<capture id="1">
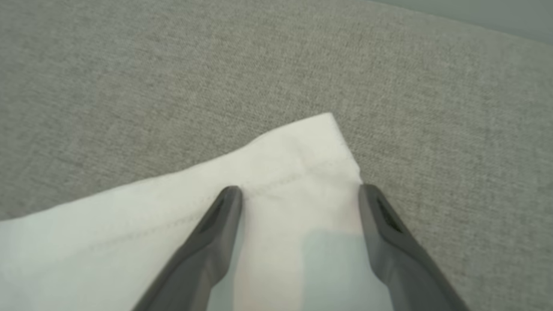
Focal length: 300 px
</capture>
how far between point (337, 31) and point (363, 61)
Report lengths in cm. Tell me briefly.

Straight-line distance, point (337, 31) to point (363, 61): 2.1 centimeters.

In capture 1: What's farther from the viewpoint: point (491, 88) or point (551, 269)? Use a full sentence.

Looking at point (491, 88) and point (551, 269), the one further back is point (491, 88).

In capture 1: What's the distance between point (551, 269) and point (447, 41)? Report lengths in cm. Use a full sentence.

The Euclidean distance from point (551, 269) to point (447, 41) measures 10.4 centimeters.

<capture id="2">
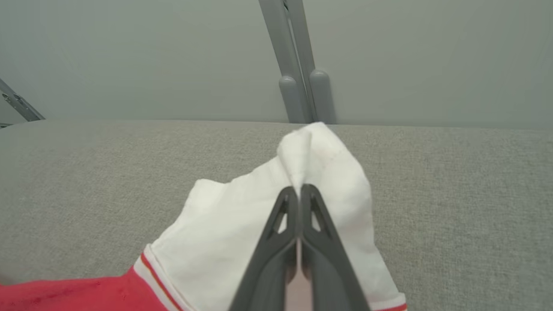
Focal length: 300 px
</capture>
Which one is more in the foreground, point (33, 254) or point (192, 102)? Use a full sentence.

Between point (33, 254) and point (192, 102), the one that comes first in depth is point (33, 254).

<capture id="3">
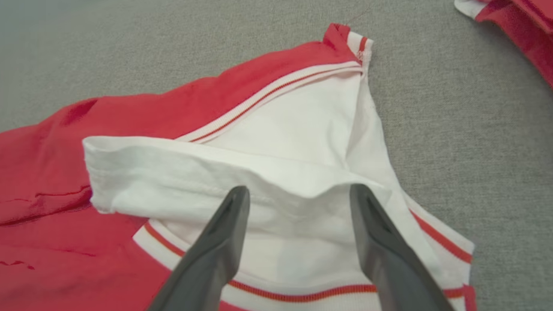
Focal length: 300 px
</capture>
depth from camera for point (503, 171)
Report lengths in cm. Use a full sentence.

Seen from the camera, point (503, 171) lies at a depth of 13.6 centimeters.

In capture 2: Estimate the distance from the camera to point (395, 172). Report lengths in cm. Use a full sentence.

Point (395, 172) appears at a camera distance of 24.4 centimeters.

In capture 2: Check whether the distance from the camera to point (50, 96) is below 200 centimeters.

yes

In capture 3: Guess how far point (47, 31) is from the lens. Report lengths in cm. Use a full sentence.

Point (47, 31) is at a depth of 39.8 centimeters.

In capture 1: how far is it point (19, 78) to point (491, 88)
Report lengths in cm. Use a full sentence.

The straight-line distance between point (19, 78) and point (491, 88) is 21.9 centimeters.

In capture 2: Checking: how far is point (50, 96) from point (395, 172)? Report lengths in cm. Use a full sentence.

The distance separating point (50, 96) and point (395, 172) is roughly 105.8 centimeters.

